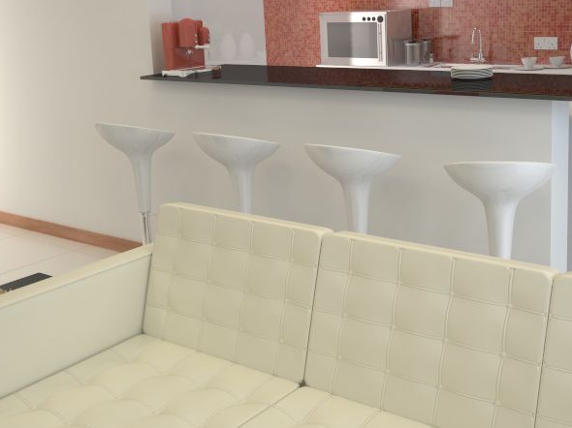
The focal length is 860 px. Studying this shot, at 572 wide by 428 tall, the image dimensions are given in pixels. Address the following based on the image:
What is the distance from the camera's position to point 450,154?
403 centimetres

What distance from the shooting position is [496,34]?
7031 millimetres

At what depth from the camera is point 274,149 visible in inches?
171

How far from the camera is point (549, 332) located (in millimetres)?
2298

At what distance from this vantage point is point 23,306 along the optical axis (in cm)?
290

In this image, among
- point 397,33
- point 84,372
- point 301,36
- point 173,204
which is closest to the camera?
point 84,372

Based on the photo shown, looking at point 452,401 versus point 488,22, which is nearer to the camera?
point 452,401

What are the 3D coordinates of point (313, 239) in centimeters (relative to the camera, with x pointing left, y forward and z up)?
(-9, 281, -8)

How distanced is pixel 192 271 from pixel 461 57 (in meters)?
4.80

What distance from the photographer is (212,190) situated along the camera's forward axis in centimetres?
514

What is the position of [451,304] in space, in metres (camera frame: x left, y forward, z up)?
(-0.48, 2.49, -0.26)

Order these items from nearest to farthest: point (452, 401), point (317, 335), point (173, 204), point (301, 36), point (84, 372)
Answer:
point (452, 401) < point (317, 335) < point (84, 372) < point (173, 204) < point (301, 36)

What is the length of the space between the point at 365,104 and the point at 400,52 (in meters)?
3.29

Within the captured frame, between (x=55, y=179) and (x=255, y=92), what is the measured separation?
209 cm

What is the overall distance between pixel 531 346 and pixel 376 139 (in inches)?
82.5

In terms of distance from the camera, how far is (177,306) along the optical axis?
319cm

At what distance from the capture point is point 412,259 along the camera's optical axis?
2574 mm

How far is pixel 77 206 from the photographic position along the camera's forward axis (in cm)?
606

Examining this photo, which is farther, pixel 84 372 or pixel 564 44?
pixel 564 44

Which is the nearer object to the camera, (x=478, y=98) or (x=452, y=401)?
(x=452, y=401)

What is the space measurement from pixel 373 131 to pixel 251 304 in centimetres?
160

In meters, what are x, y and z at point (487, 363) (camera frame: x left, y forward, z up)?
(-0.56, 2.41, -0.42)

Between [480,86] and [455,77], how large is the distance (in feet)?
1.29
